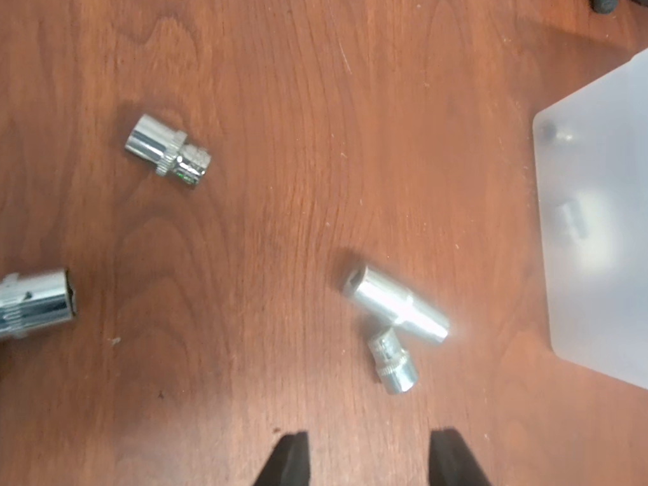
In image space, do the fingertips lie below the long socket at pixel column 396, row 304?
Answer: yes
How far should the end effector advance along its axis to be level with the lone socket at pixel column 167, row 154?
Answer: around 0.074 m
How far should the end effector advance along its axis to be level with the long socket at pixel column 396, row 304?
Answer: around 0.080 m
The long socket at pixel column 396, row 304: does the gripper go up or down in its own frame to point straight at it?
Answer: down
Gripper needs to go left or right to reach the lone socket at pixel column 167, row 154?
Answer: left
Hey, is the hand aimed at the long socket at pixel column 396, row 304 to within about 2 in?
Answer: yes
